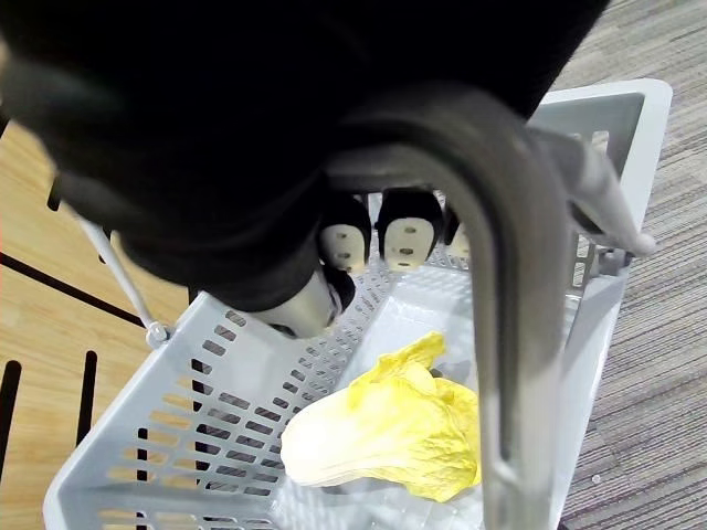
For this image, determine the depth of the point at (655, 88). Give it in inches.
7.0
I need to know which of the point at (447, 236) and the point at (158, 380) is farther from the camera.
point at (158, 380)
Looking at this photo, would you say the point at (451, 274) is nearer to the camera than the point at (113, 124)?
no
